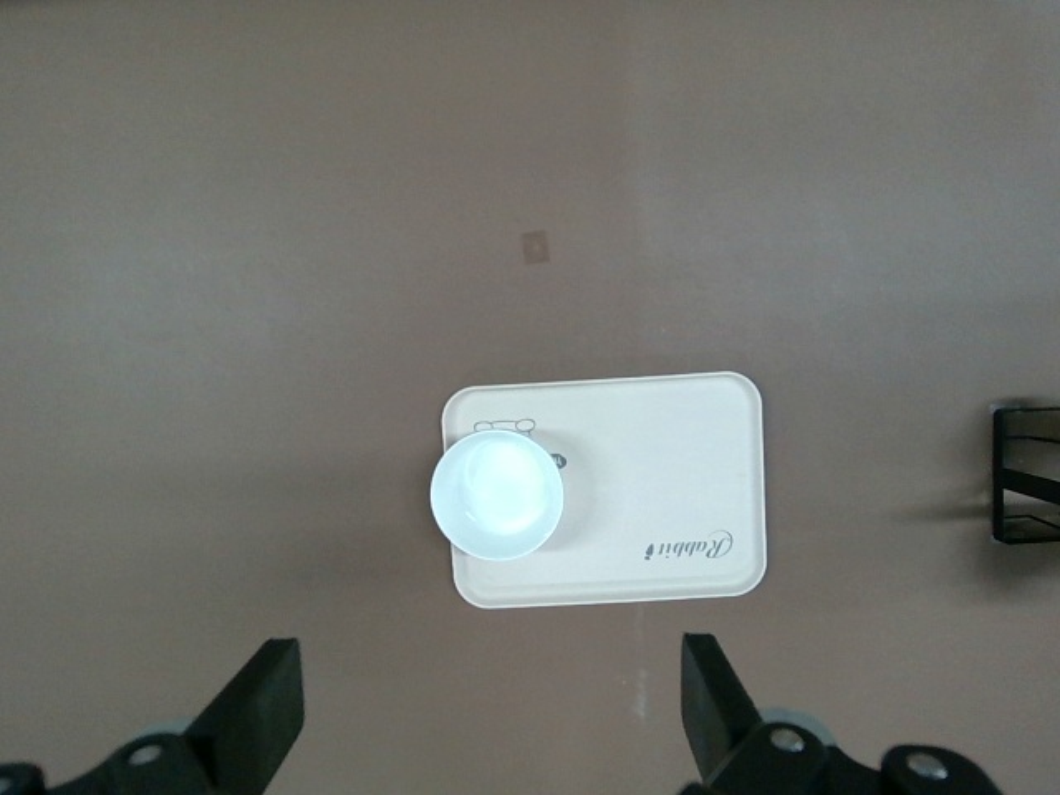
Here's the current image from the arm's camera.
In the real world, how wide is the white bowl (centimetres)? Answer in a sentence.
It's about 11.8 centimeters across.
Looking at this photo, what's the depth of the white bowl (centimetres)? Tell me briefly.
Depth: 61.6 centimeters.
